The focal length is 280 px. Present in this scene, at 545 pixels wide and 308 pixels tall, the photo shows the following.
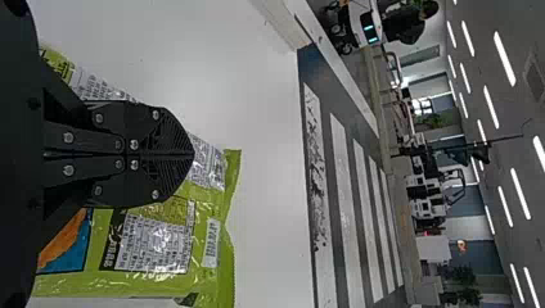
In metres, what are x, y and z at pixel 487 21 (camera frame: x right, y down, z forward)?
(4.715, -2.952, 6.188)

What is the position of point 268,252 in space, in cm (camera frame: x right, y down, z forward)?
(-1.3, 14.4, 40.2)

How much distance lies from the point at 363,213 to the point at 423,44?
37.248 ft

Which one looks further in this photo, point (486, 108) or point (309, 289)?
point (486, 108)

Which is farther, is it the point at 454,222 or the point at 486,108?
the point at 454,222

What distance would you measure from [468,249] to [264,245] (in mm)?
14837

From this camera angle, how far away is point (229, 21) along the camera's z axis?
0.45m

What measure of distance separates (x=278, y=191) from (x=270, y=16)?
1.187 ft

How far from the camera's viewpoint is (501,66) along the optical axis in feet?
19.59

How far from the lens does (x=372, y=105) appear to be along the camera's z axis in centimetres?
651.0

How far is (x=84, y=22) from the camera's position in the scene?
241 mm

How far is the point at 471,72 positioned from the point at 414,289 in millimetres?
7106

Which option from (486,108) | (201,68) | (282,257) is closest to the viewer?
(201,68)

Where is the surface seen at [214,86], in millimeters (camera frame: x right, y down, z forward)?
(-85, -90, 376)

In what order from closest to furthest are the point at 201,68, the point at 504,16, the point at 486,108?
the point at 201,68 < the point at 504,16 < the point at 486,108

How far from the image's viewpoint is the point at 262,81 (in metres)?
0.50

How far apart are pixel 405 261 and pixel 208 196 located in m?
6.53

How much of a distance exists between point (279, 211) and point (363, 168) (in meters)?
4.13

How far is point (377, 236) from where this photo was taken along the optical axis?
4.28 m

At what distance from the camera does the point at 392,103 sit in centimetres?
685.8

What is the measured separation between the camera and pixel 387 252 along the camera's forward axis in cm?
467.8

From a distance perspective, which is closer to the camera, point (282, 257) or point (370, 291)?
point (282, 257)

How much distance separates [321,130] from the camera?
305.7cm
